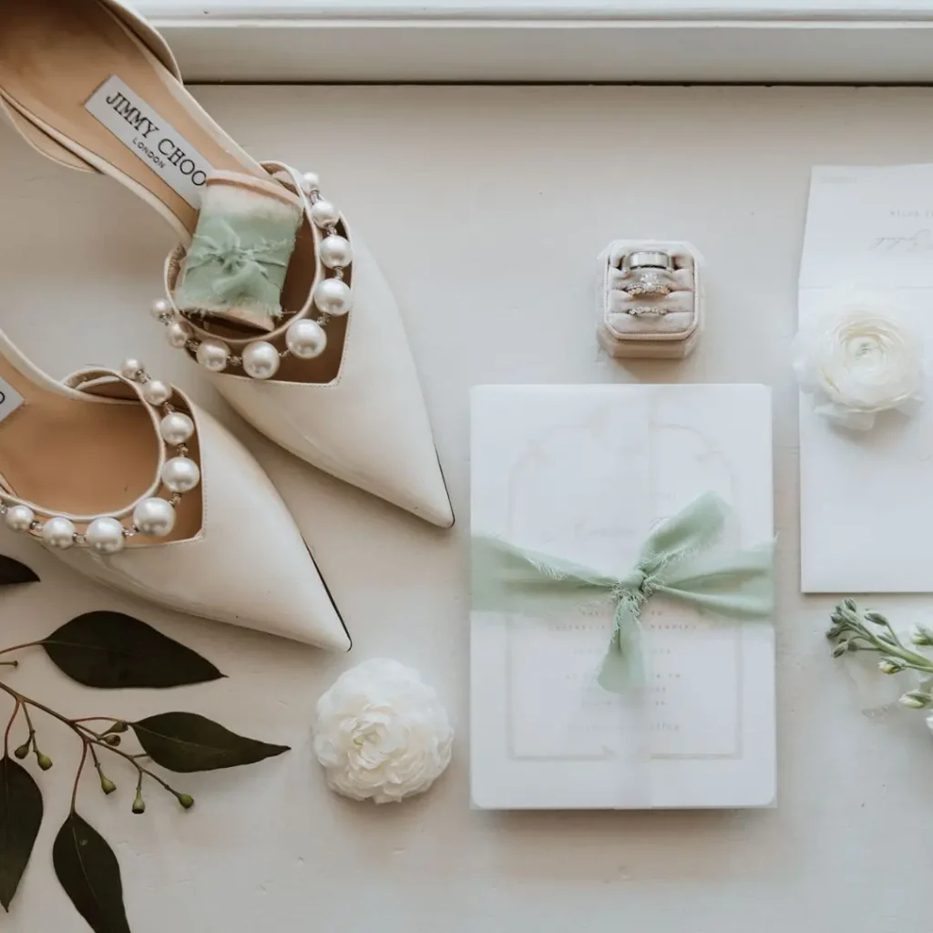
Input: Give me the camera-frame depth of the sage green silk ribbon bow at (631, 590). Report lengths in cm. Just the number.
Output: 61.1
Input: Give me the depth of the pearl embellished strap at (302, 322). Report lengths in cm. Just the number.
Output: 59.0
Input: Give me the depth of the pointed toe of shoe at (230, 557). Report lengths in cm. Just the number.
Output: 60.1
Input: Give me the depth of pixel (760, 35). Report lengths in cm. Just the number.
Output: 61.7
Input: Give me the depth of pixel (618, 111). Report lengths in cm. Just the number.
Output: 64.7
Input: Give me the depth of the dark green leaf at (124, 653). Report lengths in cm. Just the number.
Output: 62.5
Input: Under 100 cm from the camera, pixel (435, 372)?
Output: Yes
